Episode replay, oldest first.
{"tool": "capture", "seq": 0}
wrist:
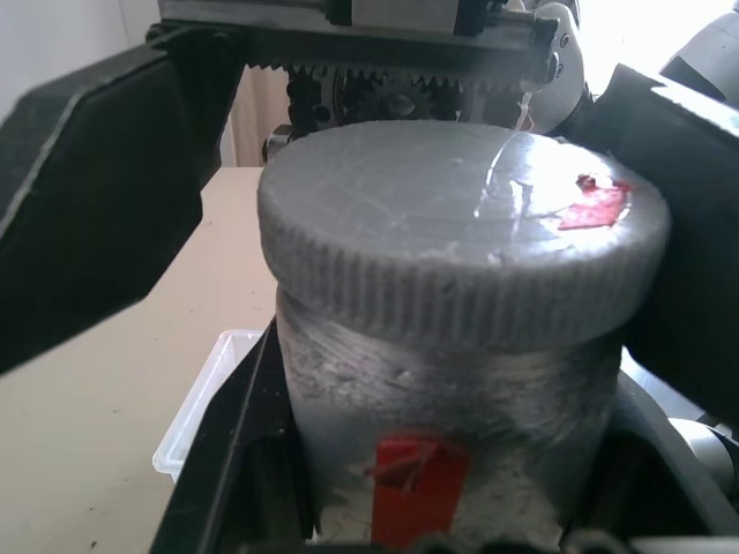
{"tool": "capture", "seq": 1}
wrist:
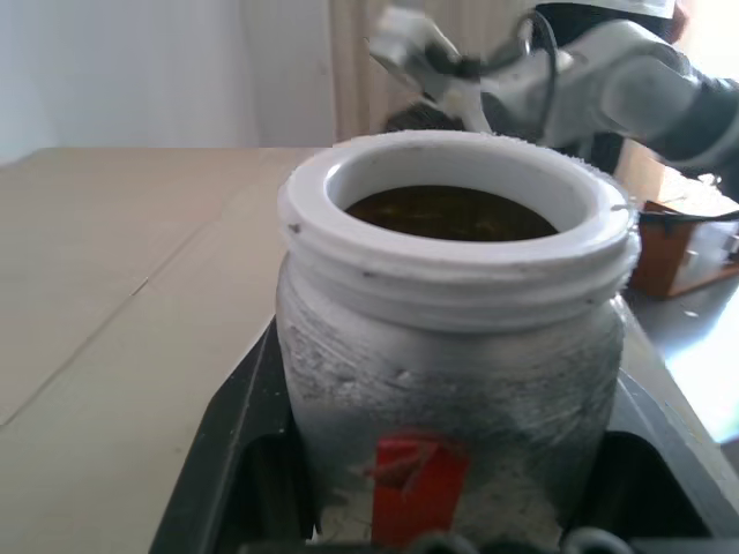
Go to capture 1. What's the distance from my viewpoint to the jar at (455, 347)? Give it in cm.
Approximately 5.2cm
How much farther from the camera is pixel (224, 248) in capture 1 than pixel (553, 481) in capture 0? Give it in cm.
37.5cm
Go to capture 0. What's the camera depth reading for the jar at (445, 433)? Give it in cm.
Approximately 5.5cm
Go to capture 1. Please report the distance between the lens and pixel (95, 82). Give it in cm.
Approximately 83.0cm
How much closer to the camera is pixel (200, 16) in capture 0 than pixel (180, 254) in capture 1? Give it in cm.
34.7cm
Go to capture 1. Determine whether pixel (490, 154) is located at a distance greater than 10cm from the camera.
No
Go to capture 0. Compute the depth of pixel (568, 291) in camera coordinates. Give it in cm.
Approximately 5.1cm
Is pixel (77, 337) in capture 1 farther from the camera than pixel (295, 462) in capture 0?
Yes
